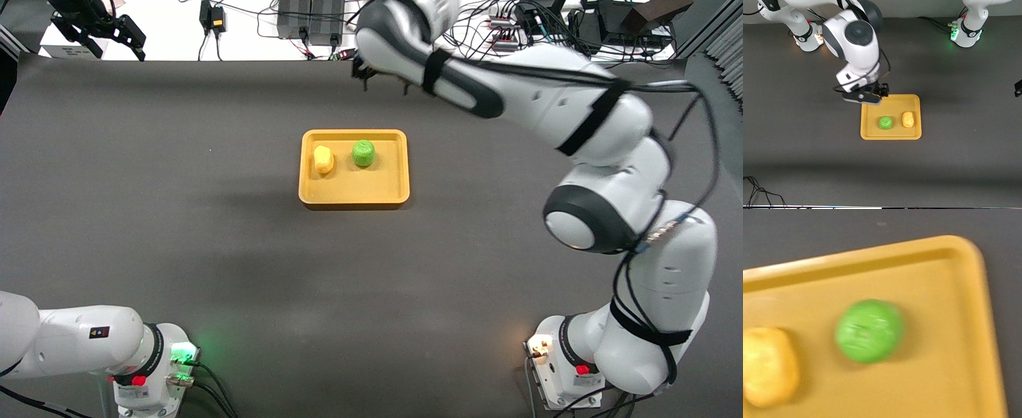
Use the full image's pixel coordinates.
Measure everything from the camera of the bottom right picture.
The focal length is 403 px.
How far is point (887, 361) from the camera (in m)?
0.491
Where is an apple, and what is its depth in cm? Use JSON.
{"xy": [869, 332], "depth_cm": 42.0}
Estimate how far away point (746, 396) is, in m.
0.442
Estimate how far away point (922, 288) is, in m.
0.484
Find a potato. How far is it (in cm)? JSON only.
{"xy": [766, 365], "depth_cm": 43.2}
